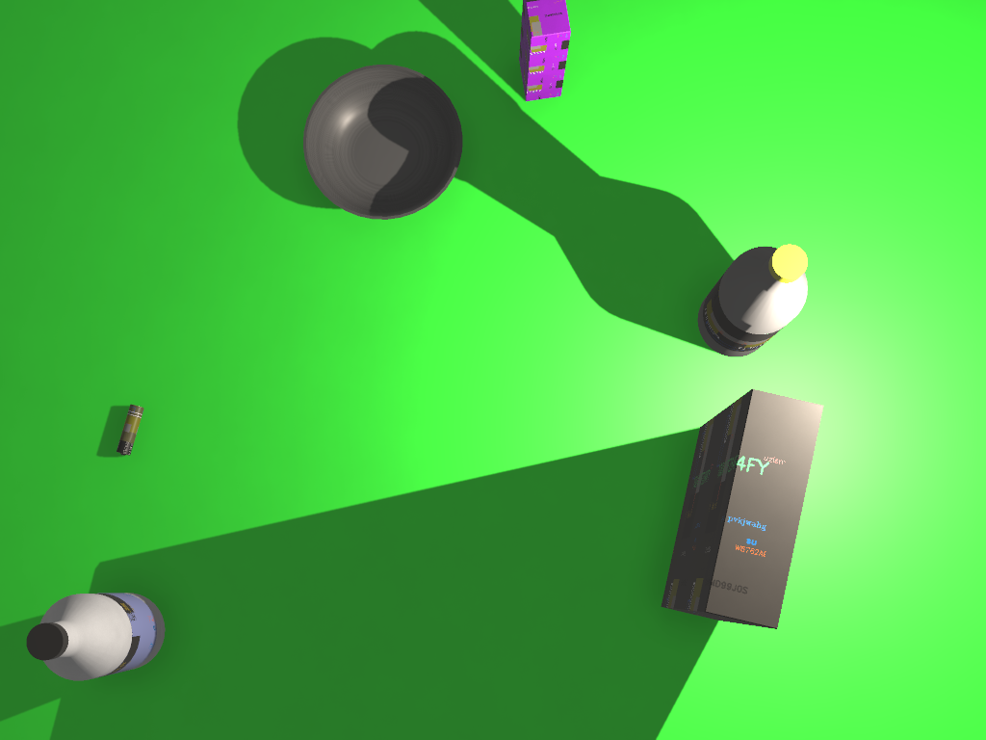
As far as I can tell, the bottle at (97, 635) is 5 ft from the camera.
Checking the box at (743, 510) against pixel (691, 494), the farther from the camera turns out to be pixel (691, 494).
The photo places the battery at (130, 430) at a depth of 5 ft.
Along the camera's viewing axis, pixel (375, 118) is 5 ft out.
